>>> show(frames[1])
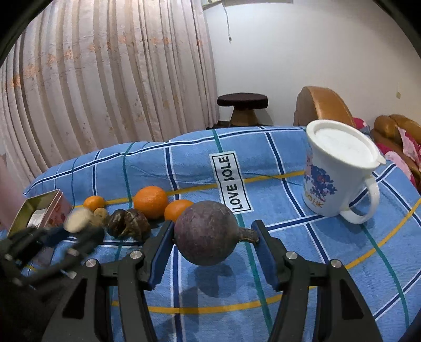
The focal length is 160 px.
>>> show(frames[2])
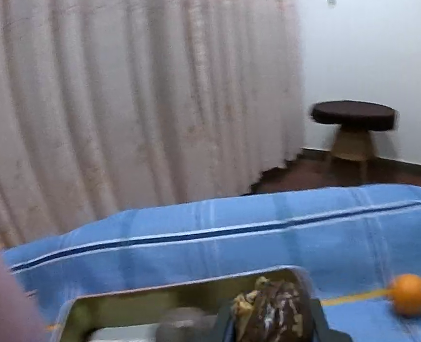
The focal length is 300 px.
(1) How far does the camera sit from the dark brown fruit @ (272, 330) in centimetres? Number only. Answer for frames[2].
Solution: 8.2
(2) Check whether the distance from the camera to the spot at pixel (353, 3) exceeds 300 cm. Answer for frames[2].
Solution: no
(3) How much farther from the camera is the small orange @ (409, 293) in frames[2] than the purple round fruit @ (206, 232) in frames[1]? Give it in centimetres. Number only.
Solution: 9.2
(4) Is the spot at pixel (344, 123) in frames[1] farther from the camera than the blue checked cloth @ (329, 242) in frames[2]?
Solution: yes
